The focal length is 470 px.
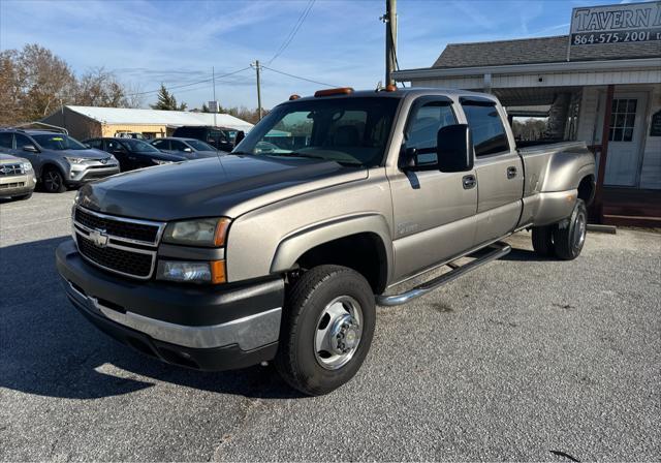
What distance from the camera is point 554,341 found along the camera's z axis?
3646 millimetres

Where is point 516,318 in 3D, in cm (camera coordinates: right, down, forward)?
(164, 77, 409)

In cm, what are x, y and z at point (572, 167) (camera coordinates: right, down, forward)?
(285, -75, 548)

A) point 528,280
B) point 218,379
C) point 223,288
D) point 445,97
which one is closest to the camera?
point 223,288

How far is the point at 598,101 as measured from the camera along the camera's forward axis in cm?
1104

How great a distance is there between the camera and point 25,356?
11.2 feet

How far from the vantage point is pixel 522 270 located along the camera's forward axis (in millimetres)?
5527

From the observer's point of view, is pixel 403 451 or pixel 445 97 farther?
pixel 445 97

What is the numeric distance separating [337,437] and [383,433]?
0.25 meters

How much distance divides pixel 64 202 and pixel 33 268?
6.01 metres

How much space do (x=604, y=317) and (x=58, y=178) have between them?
1270 centimetres

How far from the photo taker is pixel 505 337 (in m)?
3.72

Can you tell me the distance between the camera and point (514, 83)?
8.80 m

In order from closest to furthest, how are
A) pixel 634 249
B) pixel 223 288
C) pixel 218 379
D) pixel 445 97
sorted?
pixel 223 288 → pixel 218 379 → pixel 445 97 → pixel 634 249

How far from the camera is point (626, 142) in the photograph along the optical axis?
1109 centimetres

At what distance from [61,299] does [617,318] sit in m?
5.12

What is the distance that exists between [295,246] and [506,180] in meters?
2.73

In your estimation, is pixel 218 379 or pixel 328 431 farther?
pixel 218 379

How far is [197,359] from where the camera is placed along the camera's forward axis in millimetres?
2381

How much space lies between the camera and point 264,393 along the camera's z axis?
296 cm

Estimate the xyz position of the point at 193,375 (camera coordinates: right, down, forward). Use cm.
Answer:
(-93, 98, 318)

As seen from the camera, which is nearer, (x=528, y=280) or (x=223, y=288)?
(x=223, y=288)

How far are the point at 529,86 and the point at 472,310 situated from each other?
6.10m
